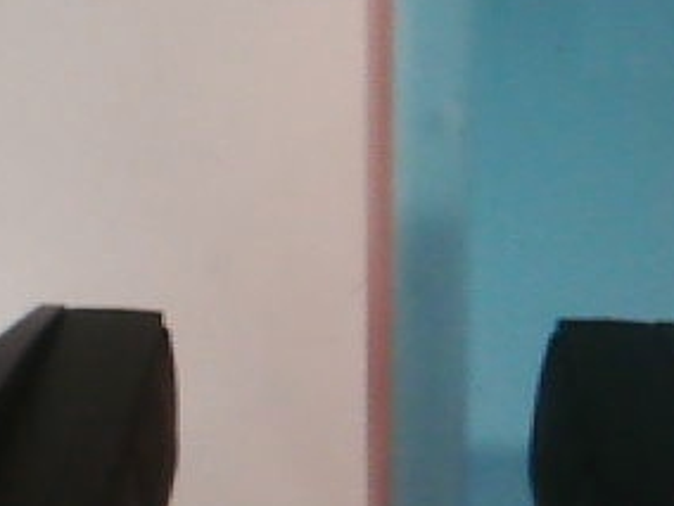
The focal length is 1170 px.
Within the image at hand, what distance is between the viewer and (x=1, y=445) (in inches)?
3.66

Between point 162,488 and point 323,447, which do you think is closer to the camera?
point 162,488

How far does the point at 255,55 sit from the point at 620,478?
135 mm

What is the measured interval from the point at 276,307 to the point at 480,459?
0.050 metres

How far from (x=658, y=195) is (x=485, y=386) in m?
0.051

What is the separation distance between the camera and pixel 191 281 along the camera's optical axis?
222 millimetres

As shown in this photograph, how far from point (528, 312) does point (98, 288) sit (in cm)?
7.9

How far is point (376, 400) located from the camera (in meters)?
0.237

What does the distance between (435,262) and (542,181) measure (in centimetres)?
2.6

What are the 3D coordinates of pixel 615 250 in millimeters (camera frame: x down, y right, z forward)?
(-1, 48, 203)

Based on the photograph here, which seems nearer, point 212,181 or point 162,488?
point 162,488

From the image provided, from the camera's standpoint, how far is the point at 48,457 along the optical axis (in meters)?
0.092

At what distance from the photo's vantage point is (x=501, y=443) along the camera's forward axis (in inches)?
9.22

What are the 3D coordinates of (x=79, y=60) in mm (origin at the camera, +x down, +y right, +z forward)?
(-34, -46, 208)

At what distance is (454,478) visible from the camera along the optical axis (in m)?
0.238

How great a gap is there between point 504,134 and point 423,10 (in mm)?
25

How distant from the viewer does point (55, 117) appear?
21.1 cm

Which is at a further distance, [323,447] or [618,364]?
[323,447]

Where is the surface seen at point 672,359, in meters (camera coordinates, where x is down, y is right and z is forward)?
(0.009, 0.030, 0.105)

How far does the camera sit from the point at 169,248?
219 millimetres

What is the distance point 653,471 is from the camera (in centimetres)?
9.1
